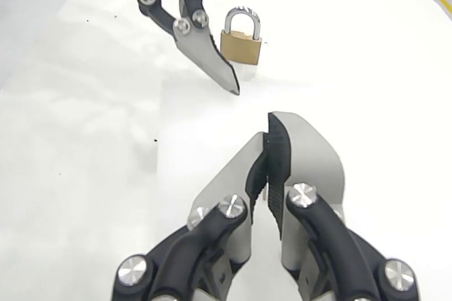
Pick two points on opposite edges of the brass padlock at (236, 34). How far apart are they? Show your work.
Actual size ≈ 4.4 cm
Edges: (220, 32), (261, 38)
Size in the image = √((261 - 220)² + (38 - 32)²) = 41 px
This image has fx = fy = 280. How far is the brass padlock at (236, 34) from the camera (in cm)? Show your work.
Distance from the camera = focal length · actual size / size in the image = 280 · 4.4 / 41 = 30.0 cm
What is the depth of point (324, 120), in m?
0.275
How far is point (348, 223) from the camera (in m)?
0.208
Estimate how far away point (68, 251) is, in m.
0.173
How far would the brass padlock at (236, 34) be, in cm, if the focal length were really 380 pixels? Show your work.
Distance from the camera = focal length · actual size / size in the image = 380 · 4.4 / 41 = 40.8 cm
